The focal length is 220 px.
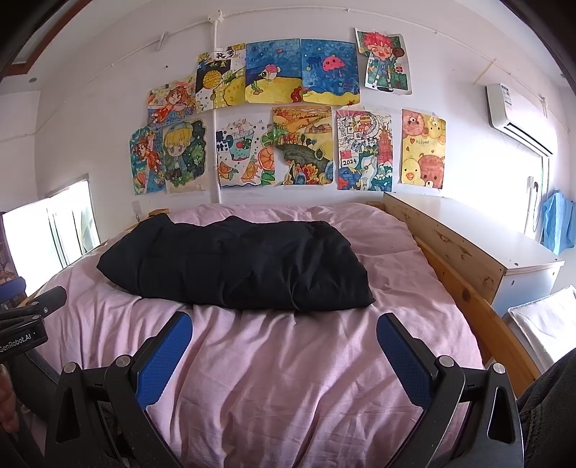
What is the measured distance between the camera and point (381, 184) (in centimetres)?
88.4

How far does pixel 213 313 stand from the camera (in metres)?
0.31

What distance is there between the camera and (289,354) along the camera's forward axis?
0.23 m

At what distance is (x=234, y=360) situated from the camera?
0.23 metres

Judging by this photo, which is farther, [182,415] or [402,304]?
[402,304]

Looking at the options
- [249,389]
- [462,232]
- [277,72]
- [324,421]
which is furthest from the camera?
[277,72]

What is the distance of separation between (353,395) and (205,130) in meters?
1.04

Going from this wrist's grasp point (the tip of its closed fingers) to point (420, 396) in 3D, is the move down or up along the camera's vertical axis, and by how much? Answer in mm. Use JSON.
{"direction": "down", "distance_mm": 17}

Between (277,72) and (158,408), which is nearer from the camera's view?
(158,408)

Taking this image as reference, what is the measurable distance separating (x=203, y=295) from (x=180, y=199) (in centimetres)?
84.0

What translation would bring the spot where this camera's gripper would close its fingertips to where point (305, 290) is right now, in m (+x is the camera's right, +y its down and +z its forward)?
(0.026, 0.017, 0.159)

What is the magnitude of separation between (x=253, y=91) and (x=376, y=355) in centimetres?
98.1

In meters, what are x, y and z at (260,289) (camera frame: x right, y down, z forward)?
(-0.034, 0.053, 0.296)

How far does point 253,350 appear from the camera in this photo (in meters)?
0.25

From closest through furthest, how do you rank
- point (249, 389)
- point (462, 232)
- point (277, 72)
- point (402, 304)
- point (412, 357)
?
point (412, 357)
point (249, 389)
point (402, 304)
point (462, 232)
point (277, 72)

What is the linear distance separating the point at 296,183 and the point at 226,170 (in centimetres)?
32.2

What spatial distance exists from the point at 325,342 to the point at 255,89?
95.3cm

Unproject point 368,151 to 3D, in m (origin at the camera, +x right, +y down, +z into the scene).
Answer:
(0.359, -0.426, 0.834)

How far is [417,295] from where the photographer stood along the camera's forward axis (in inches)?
11.91

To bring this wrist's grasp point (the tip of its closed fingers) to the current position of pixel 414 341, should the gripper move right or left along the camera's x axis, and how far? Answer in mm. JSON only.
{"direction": "right", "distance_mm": 54}

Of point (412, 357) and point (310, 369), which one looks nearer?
point (412, 357)

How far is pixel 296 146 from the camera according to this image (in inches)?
33.84

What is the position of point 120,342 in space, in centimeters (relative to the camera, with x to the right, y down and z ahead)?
(-22.5, 12.6, 21.9)

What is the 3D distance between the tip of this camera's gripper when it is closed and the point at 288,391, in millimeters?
121

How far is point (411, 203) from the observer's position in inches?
25.35

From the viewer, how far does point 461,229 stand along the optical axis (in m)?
0.40

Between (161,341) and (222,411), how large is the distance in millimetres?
165
